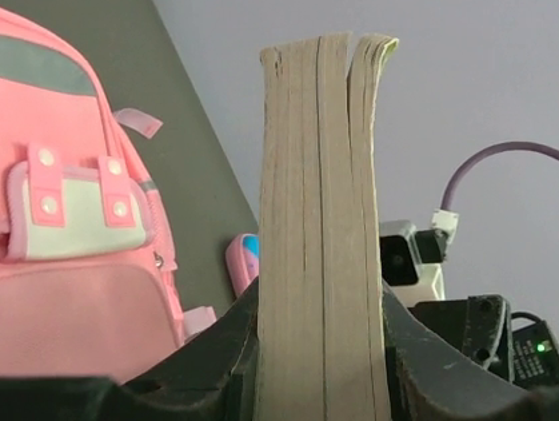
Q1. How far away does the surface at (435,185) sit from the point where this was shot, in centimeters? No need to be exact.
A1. The surface at (435,185) sits about 76 centimeters away.

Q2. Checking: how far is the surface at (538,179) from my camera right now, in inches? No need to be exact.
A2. About 28 inches from the camera.

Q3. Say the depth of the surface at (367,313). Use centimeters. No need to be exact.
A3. 10 centimeters or so.

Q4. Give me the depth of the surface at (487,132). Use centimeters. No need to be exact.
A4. 72 centimeters.

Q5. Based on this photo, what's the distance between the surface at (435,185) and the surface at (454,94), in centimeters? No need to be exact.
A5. That's roughly 13 centimeters.

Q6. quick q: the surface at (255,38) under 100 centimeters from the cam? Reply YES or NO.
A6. YES

